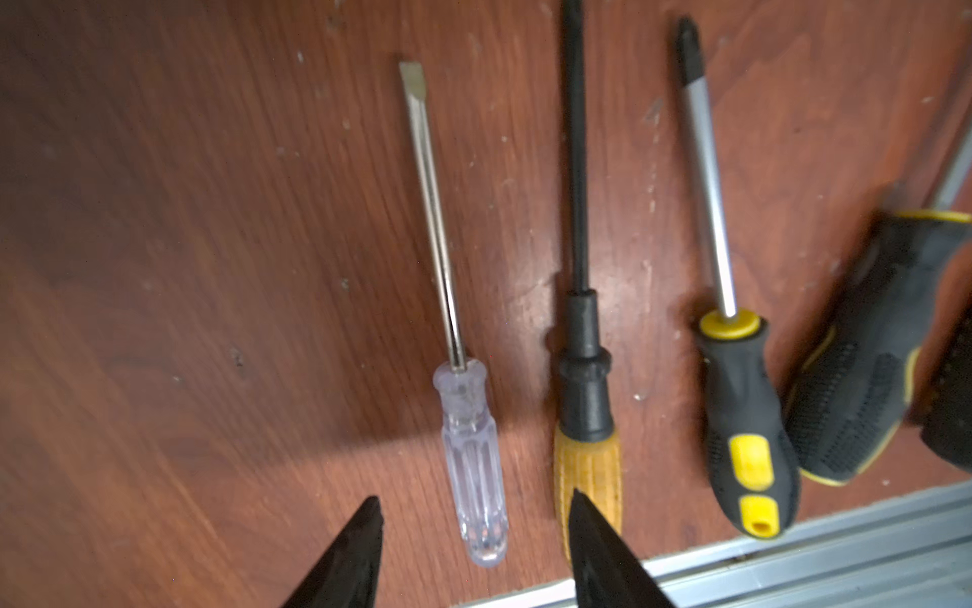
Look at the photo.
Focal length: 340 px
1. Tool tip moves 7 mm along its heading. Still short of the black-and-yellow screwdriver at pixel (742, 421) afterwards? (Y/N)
Y
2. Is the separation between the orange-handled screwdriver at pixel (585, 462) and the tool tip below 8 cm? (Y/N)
Y
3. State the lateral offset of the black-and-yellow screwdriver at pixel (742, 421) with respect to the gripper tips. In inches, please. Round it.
right: 3 in
